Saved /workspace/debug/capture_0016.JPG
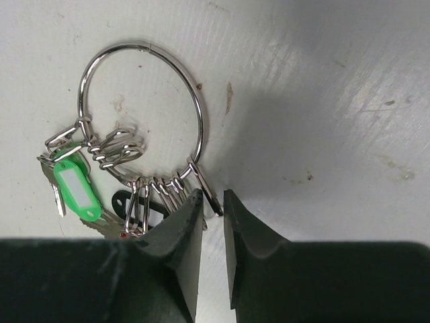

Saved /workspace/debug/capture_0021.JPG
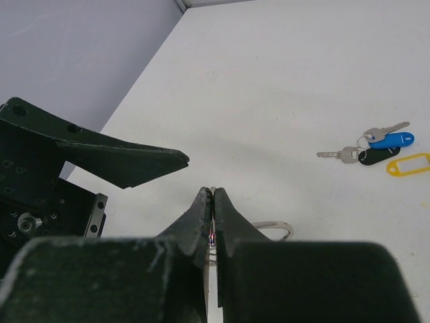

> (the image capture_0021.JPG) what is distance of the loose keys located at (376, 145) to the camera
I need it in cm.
33.1 cm or so.
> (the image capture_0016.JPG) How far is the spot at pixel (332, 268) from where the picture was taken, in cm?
The camera is 3.2 cm from the spot at pixel (332, 268).
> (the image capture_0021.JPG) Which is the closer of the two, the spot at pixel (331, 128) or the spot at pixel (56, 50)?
The spot at pixel (331, 128), I think.
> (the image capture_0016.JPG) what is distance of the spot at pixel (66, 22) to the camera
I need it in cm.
The camera is 14.5 cm from the spot at pixel (66, 22).
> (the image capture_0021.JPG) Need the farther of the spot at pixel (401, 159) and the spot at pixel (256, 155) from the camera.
I'd go with the spot at pixel (256, 155).
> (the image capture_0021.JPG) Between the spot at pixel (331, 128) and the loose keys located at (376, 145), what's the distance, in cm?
My estimate is 6.7 cm.
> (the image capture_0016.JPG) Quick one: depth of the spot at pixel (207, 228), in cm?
The spot at pixel (207, 228) sits about 16.6 cm away.
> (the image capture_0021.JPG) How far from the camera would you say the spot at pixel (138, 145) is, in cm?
Roughly 17.6 cm.
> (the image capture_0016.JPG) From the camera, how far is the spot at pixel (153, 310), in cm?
Somewhere near 4.6 cm.
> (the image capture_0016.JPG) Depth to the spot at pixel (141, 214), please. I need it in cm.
The camera is 17.9 cm from the spot at pixel (141, 214).
